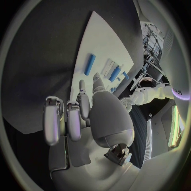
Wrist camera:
The spot at pixel (85, 69) or the spot at pixel (56, 82), which one's closer?
=> spot at pixel (56, 82)
Need depth of the board at pixel (99, 44) from the camera. [cm] Number only.
=> 11.6
Say the depth of the spot at pixel (110, 90). [cm] Number only.
=> 37.6
From where this photo was taken, how far away is the spot at pixel (102, 43)? [cm] Number only.
=> 11.7
In this picture, how far from the camera is the spot at pixel (103, 68)? [cm] Number only.
=> 18.8
depth from camera for the spot at pixel (88, 38)
[cm] Number only.
=> 9.2
Length of the straight line joining the board at pixel (99, 44) and the spot at pixel (87, 79)? [cm] Number only.
=> 10.1
How far is the spot at pixel (87, 79) from me, looking through this camera? [cm] Number only.
=> 18.6
